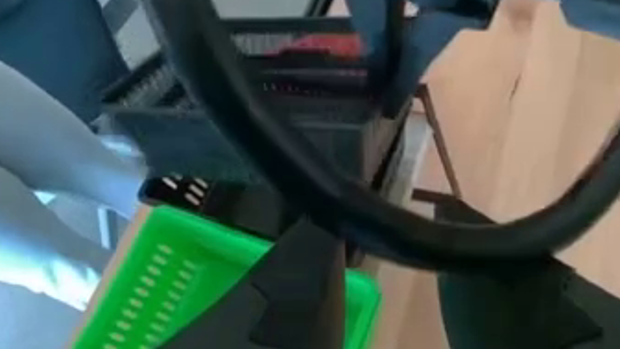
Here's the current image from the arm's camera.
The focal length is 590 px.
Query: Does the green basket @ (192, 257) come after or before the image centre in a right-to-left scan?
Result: after
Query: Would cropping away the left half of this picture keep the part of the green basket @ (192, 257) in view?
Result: no
